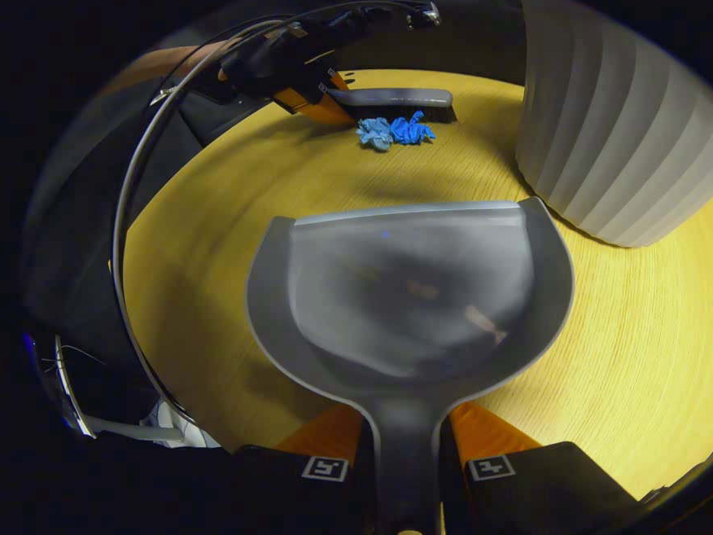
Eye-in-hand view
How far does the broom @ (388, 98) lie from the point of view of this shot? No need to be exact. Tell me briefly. It's 22 centimetres away.
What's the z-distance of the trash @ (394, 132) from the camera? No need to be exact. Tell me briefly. Roughly 24 centimetres from the viewpoint.
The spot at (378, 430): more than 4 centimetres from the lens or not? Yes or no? yes
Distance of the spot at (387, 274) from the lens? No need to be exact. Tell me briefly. 17 centimetres or so.
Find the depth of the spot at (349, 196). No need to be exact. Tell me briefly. I'd say 22 centimetres.
